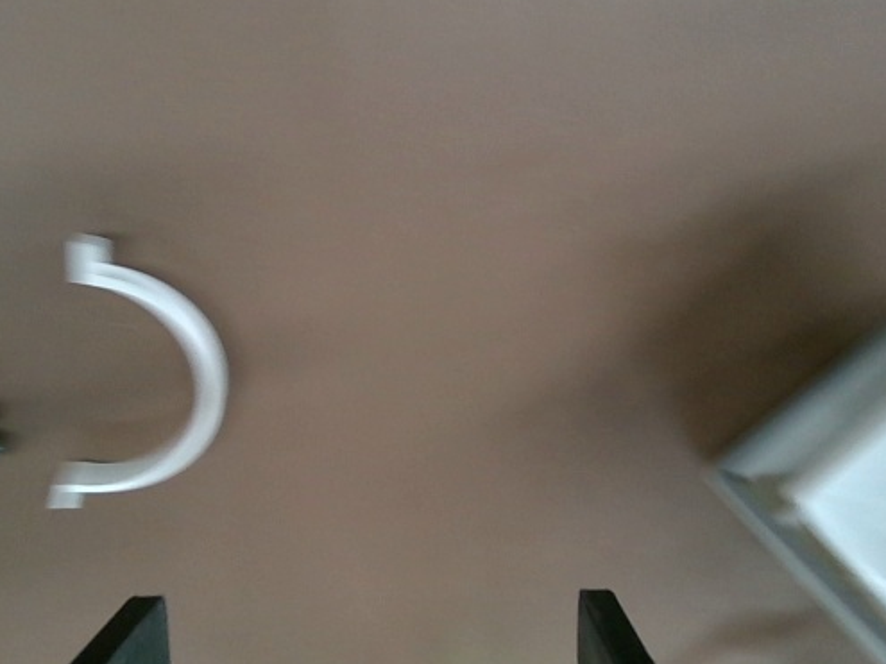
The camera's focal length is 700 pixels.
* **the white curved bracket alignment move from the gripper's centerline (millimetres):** 194 to the left, 89 up
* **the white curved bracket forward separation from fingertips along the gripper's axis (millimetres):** 270
